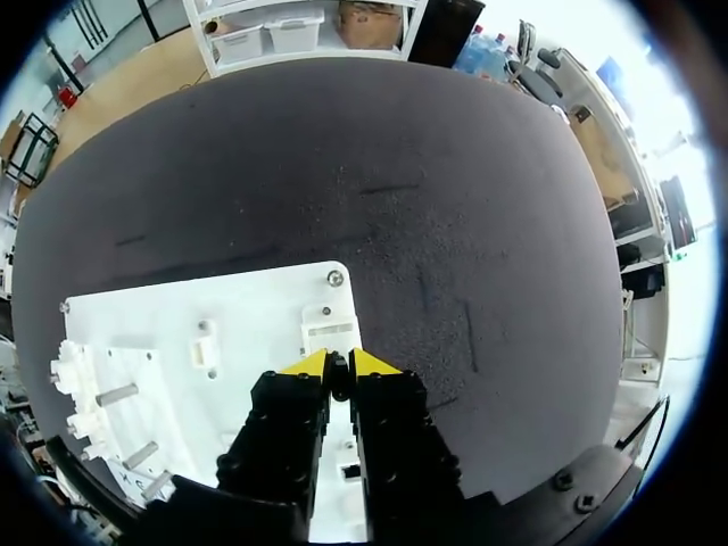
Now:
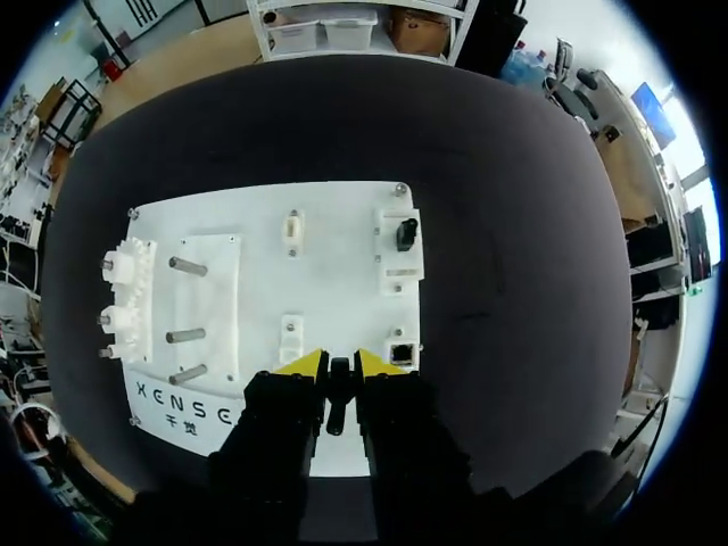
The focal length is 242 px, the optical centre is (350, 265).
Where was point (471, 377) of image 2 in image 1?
hidden
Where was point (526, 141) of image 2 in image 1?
[505, 154]
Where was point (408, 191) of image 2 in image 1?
[346, 276]
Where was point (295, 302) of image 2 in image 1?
[231, 423]
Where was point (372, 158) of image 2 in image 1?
[296, 223]
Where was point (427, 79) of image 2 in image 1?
[373, 84]
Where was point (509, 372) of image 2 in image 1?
[488, 444]
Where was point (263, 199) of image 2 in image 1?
[170, 303]
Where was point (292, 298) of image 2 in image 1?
[228, 420]
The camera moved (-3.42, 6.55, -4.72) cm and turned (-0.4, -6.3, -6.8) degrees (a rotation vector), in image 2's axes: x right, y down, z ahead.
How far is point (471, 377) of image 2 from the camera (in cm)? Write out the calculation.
Same point in image 1: hidden, so can't triangulate
Depth ~ 17.2 cm
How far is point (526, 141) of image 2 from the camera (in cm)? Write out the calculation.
Same point in image 1: (505, 154)
Lens distortion: too large to triangulate
Depth ~ 21.7 cm
